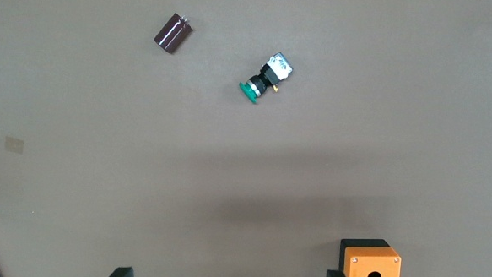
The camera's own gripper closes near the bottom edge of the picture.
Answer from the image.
- The gripper tips — how far from the small dark purple block located at (x=174, y=31)?
- Looks like 0.405 m.
- The gripper tips — how far from the green-capped button located at (x=263, y=82)?
- Looks like 0.366 m.
- The gripper tips — how far from the orange box located at (x=371, y=271)?
- Looks like 0.405 m.
